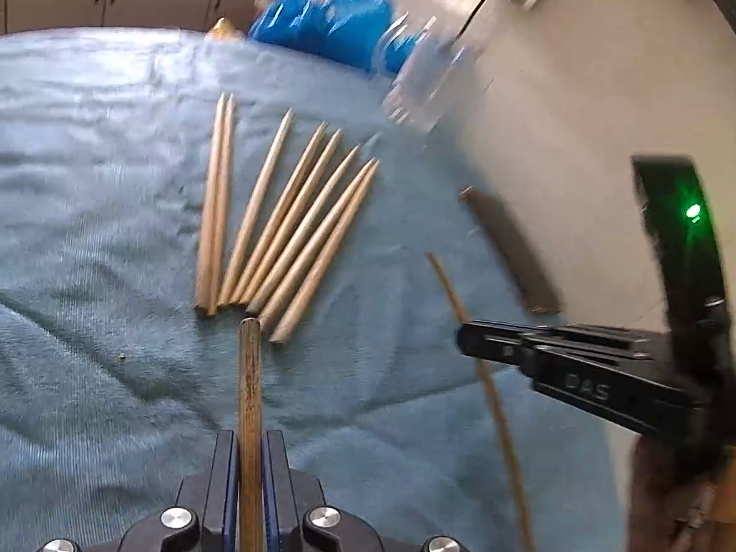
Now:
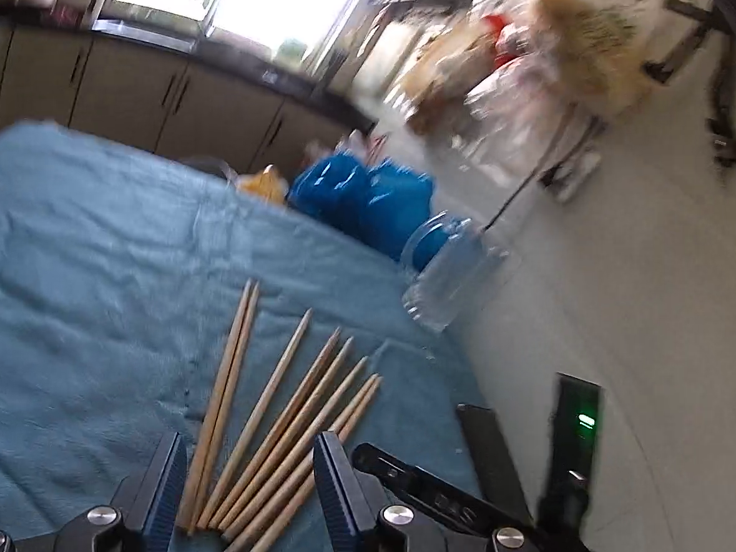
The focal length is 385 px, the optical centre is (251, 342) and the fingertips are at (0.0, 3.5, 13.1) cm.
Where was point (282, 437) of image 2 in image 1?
[288, 214]
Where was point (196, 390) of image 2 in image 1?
[190, 185]
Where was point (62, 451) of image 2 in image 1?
[63, 267]
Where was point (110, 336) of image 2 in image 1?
[91, 164]
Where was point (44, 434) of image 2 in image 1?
[41, 258]
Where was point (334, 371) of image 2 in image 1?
[327, 158]
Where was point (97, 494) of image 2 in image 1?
[108, 297]
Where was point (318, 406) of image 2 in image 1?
[318, 186]
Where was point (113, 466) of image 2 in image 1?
[119, 267]
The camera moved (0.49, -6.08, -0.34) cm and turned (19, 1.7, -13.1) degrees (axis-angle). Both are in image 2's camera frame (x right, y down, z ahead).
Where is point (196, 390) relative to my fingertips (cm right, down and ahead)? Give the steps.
In image 1: (190, 185)
Lens distortion: too large to triangulate
Depth by eye ≈ 26.0 cm
Right of the camera = (x − centre x) × depth ÷ focal length = (196 − 251) × 26.0 ÷ 385 = -3.7 cm
Down from the camera = (y − centre y) × depth ÷ focal length = (390 − 342) × 26.0 ÷ 385 = 3.2 cm
Offset = (right, down, depth) − fingertips = (-3.7, 3.2, 26.0) − (0.0, 3.5, 13.1) = (-3.7, -0.3, 12.9) cm
Would the fingertips close on that exact spot? no
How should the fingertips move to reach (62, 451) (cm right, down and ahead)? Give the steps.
In image 1: (63, 267)
Lens distortion: too large to triangulate
Depth by eye ≈ 18.9 cm
Right of the camera ≈ -10.4 cm
Down from the camera ≈ 6.0 cm
Offset = (right, down, depth) − fingertips = (-10.4, 6.0, 18.9) − (0.0, 3.5, 13.1) = (-10.4, 2.5, 5.8) cm
Would the fingertips close on that exact spot? no
